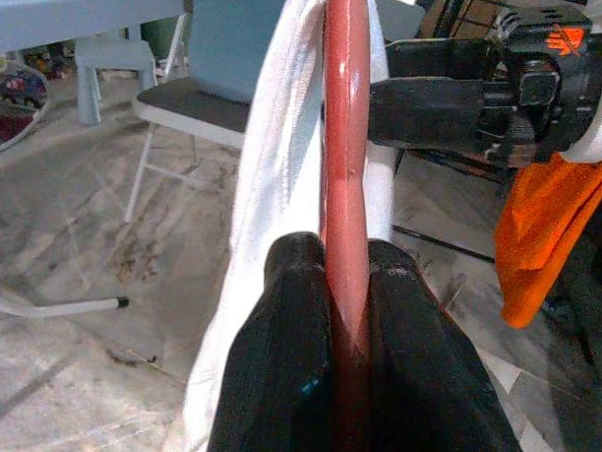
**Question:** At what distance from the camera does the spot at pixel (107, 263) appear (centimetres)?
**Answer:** 106.1 cm.

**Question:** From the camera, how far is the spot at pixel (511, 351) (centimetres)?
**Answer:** 112.4 cm.

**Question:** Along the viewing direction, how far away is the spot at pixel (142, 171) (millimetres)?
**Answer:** 1169 mm.

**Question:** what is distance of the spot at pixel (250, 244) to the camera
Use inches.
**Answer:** 5.0 in.

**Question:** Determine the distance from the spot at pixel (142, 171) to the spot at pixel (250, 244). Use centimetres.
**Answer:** 114.5 cm.

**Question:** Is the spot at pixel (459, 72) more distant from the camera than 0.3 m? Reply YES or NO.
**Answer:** NO.

